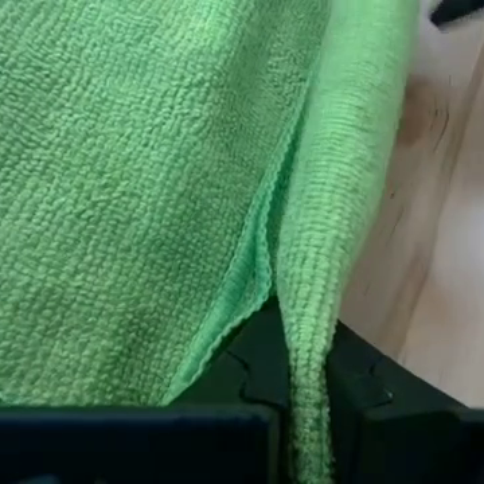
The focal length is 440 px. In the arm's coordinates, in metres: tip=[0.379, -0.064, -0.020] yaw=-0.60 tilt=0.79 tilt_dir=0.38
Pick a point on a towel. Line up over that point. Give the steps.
Towel: pixel (312, 330)
Where the gripper would land: (285, 324)
Gap right in the image ≈ -0.012 m, after correcting for the viewing angle (in raw pixels, the point is right of the landing spot)
Gap up in the image ≈ -0.005 m
Image right, in the arm's axes = (cos(yaw), sin(yaw)) = (cos(-0.60), sin(-0.60)) = (0.825, -0.565)
Image up, in the arm's axes = (-sin(yaw), cos(yaw)) = (0.565, 0.825)
Move = gap right × image right + gap up × image up = -0.012 × (0.825, -0.565) + (-0.005) × (0.565, 0.825) = (-0.013, 0.003) m
New position = tip + move = (0.379, -0.064) + (-0.013, 0.003) = (0.366, -0.061) m
Distance to move = √((-0.013)² + 0.003²) = 0.013 m
Lined up already (within 0.02 m)? 0.013 < 0.02, so yes
